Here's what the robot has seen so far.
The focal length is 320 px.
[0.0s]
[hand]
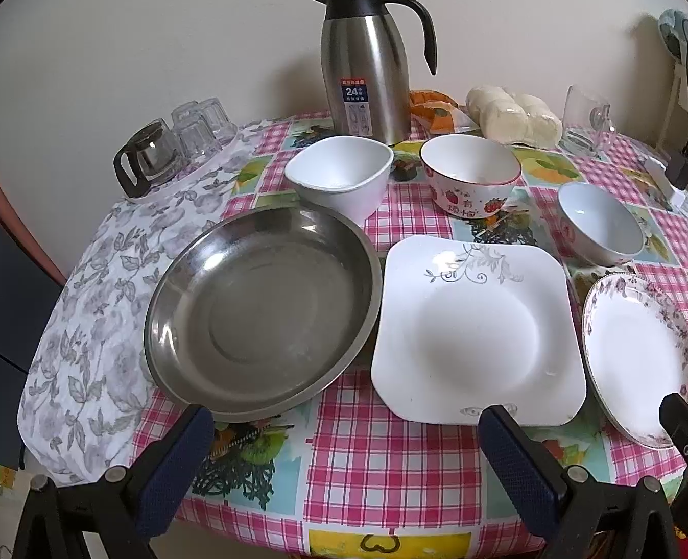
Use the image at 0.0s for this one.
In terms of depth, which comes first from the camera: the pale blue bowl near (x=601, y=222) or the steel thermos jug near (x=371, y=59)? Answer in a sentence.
The pale blue bowl is closer.
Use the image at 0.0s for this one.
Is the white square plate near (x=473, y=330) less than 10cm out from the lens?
No.
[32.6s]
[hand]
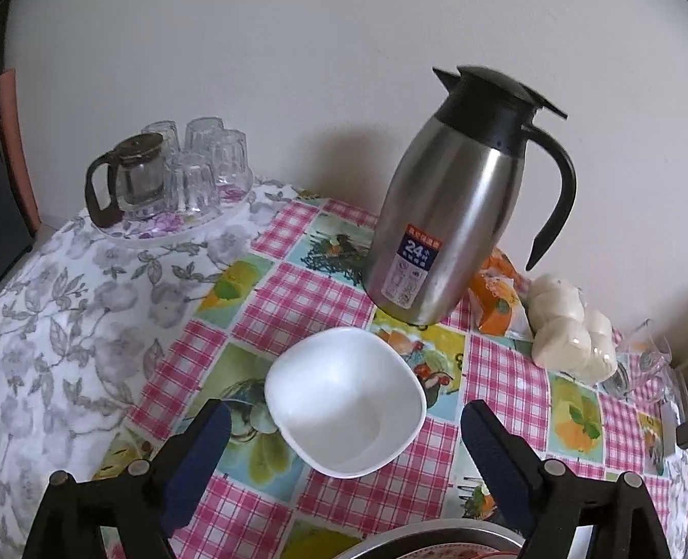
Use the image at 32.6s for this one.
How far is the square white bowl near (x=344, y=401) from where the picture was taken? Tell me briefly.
Depth: 26.9cm.
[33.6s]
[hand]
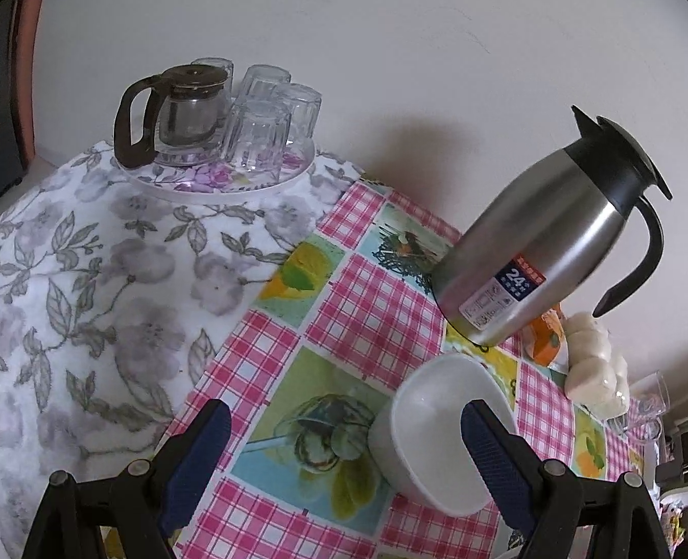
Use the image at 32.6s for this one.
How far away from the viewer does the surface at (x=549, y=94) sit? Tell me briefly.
About 30.3cm.
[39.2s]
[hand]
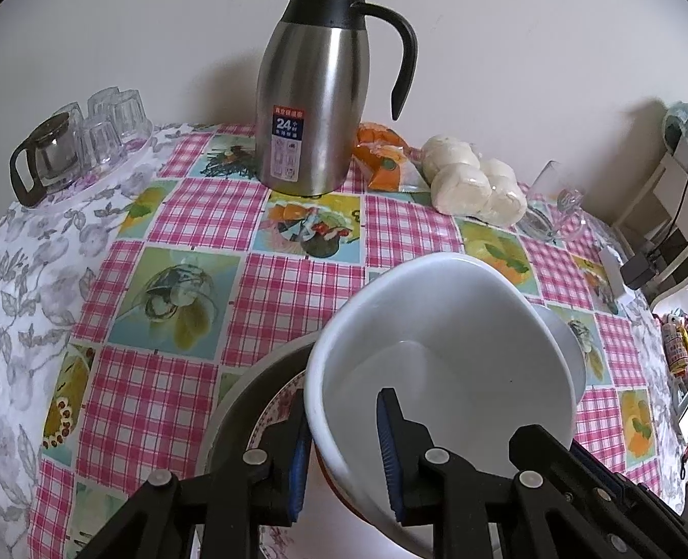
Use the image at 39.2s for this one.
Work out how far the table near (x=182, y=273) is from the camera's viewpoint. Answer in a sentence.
The table near (x=182, y=273) sits about 28.5cm away.
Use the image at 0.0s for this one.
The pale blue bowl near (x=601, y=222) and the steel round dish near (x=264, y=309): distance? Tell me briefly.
Roughly 39.7cm in a straight line.
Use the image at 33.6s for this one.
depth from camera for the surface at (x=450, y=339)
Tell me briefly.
About 31.3cm from the camera.
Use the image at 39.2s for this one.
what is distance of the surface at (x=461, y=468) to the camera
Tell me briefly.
6.6cm from the camera.
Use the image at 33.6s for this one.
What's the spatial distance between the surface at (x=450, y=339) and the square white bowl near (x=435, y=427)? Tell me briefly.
10.1cm or so.
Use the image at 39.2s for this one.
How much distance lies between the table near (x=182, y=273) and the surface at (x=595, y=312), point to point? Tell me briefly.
Roughly 56.0cm.
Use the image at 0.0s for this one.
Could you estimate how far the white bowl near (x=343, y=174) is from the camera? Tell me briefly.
Roughly 39.0cm from the viewpoint.
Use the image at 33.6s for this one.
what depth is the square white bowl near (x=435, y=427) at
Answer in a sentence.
It's roughly 24.2cm from the lens.
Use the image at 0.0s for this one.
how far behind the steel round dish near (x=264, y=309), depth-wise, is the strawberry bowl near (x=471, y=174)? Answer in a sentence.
The gap is 6.9cm.
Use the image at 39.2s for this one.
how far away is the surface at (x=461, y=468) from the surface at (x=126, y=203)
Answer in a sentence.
My estimate is 44.0cm.
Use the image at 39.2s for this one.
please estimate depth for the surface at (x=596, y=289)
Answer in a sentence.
The surface at (x=596, y=289) sits about 40.5cm away.
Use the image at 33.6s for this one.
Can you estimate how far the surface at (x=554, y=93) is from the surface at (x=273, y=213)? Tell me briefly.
Straight line: 39.5cm.
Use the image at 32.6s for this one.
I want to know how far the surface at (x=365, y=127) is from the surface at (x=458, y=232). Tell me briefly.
Just about 25.5cm.
